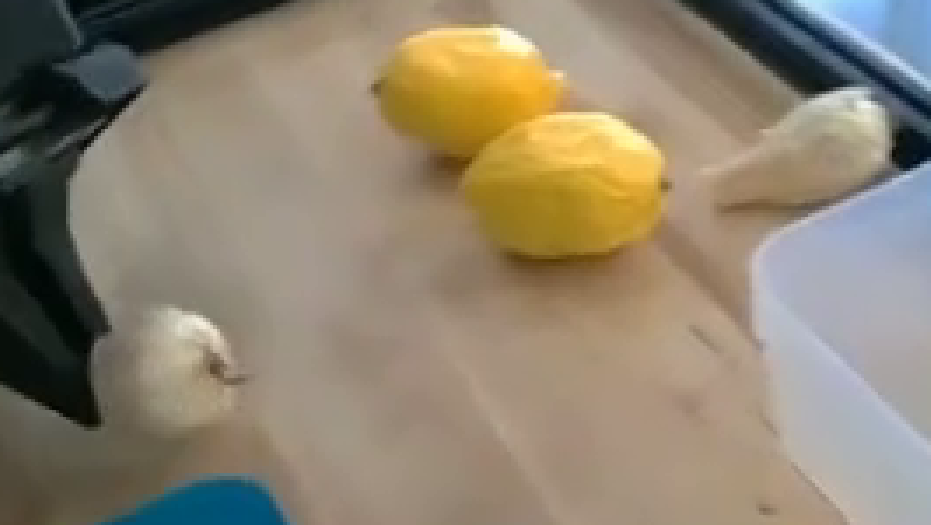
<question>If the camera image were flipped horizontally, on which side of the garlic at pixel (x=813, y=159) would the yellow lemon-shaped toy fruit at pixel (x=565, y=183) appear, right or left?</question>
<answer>right</answer>
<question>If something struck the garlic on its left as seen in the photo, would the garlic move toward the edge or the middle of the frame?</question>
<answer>the edge</answer>
